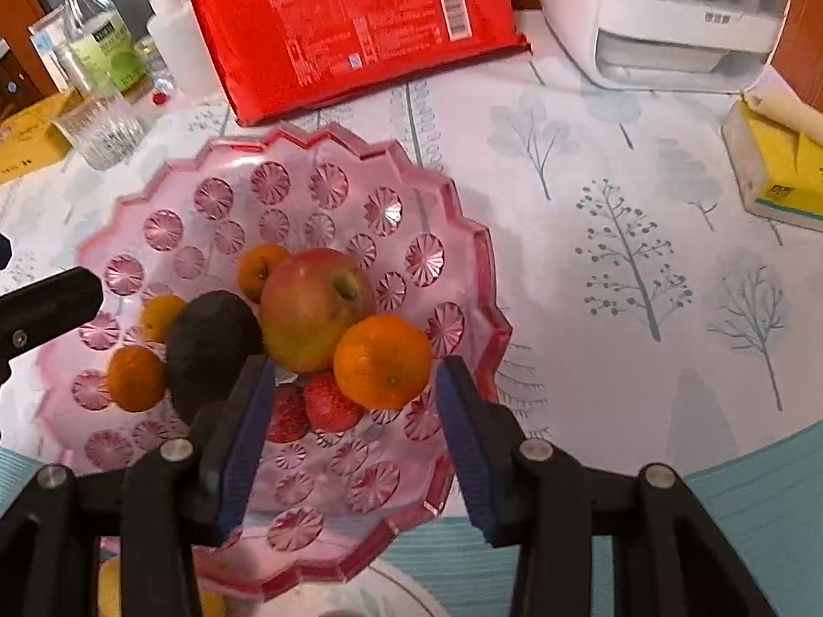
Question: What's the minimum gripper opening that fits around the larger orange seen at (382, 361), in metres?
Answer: 0.044 metres

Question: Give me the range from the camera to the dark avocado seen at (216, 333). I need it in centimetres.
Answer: 22.6 centimetres

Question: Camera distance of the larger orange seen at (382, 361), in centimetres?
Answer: 18.6 centimetres

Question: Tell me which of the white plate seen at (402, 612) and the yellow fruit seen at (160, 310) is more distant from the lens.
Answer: the yellow fruit

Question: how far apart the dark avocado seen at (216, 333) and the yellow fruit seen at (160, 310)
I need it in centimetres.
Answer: 5.2 centimetres

